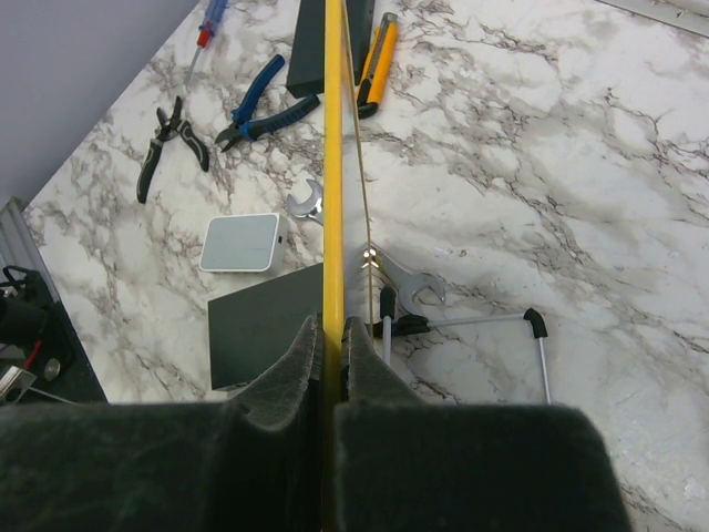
Camera-to-pixel column 663, row 237 range?
35.1 centimeters
Which has the larger distance to the camera, pixel column 666, row 80 or pixel column 632, row 489?
Pixel column 666, row 80
What's the depth to pixel column 266, row 26?
63.3 centimeters
Straight-line distance, pixel column 581, row 299 to pixel column 266, row 26?
56.9 centimeters
Depth estimate for pixel column 581, row 299, please.
36.2 centimeters
